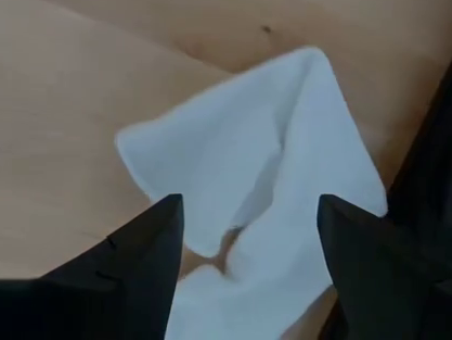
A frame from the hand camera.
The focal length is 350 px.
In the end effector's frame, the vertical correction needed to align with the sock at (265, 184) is 2.0 cm down.
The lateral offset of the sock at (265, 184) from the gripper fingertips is 0.8 cm right.
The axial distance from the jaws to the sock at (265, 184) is 5.6 cm.
